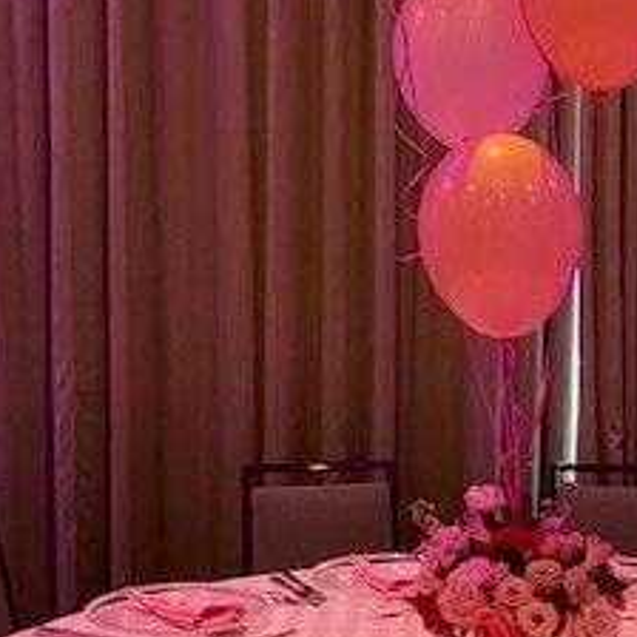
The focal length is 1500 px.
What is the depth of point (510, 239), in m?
1.994
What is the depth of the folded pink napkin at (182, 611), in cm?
236.7
